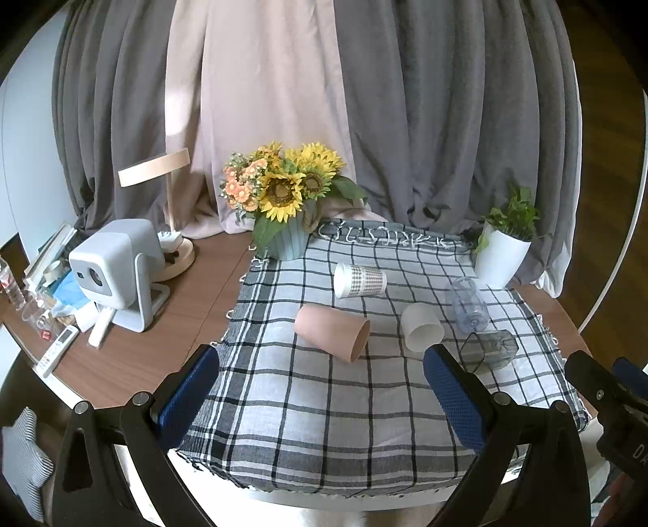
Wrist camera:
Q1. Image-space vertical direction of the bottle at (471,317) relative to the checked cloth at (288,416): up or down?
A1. up

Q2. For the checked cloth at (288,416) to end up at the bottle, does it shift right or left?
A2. right

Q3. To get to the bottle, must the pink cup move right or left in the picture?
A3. right

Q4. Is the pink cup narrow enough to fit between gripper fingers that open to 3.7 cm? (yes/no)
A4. no

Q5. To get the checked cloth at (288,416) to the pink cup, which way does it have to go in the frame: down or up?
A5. up

